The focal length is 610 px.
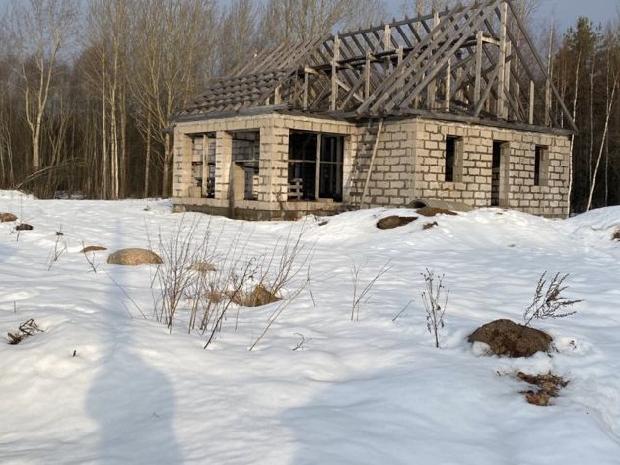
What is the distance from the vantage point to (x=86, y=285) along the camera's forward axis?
7243 millimetres

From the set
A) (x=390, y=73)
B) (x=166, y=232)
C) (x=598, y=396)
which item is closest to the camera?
(x=598, y=396)

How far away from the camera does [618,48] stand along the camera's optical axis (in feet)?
103

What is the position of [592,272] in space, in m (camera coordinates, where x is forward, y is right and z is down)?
(9.44, 4.33, 0.60)

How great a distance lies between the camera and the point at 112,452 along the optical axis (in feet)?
11.0

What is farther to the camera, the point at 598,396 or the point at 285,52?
the point at 285,52

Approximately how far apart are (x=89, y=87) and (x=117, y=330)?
3552cm

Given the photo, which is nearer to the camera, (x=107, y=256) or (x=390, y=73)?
(x=107, y=256)

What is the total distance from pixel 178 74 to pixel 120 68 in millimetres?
3173

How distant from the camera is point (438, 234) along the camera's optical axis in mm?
12466

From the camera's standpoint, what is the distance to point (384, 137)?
1794 cm

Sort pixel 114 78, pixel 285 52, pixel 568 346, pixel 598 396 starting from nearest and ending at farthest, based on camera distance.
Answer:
pixel 598 396, pixel 568 346, pixel 285 52, pixel 114 78

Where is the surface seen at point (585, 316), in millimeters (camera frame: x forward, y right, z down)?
(6412, 2858, 867)

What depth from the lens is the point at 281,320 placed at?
6.10 metres

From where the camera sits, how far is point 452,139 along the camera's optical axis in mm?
20232

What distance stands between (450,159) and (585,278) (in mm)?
14176

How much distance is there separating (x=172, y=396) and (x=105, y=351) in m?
0.90

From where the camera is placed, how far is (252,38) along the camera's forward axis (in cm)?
3649

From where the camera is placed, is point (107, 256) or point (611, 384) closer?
point (611, 384)

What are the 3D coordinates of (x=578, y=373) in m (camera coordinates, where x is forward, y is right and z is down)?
(4.65, 2.00, 1.05)

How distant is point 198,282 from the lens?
285 inches

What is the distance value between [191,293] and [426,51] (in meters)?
13.7

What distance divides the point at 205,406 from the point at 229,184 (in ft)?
52.3
